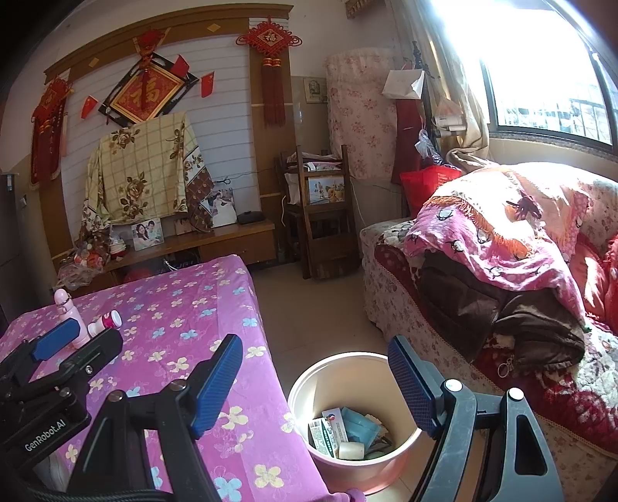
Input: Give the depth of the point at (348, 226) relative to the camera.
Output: about 1648 millimeters
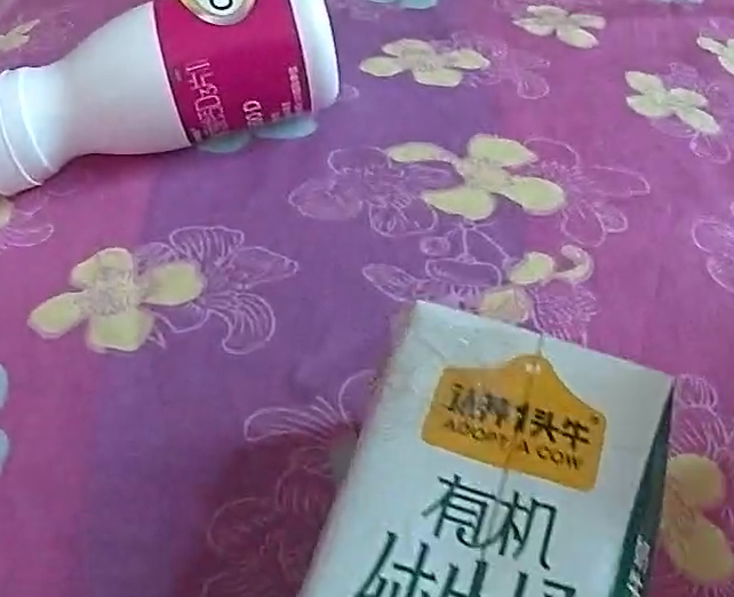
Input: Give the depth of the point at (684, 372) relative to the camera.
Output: about 156 millimeters
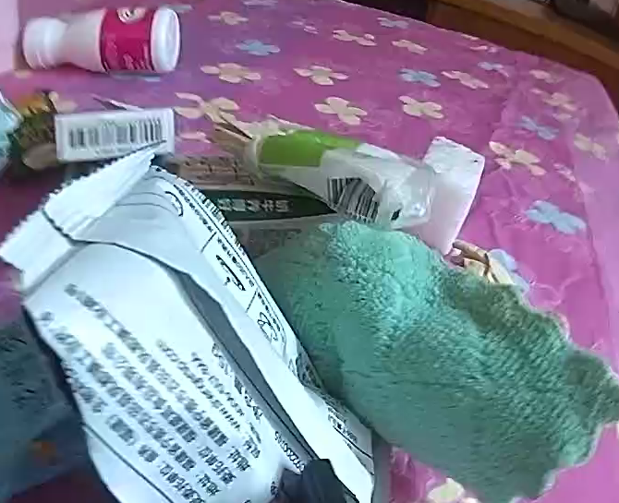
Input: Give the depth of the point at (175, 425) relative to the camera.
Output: about 101 millimeters
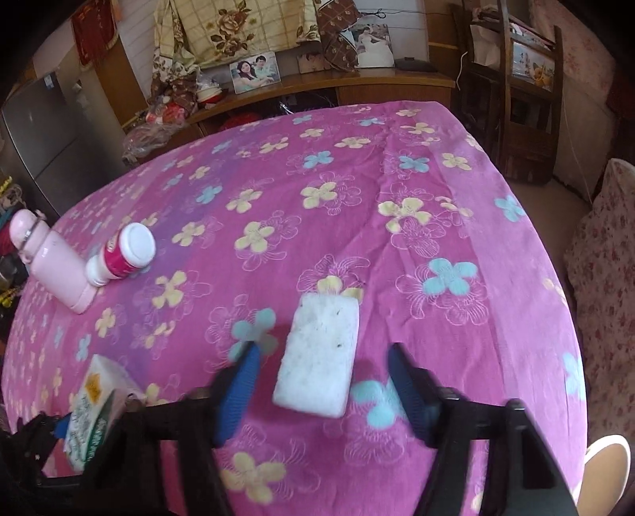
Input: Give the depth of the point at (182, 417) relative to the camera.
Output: about 61 millimeters
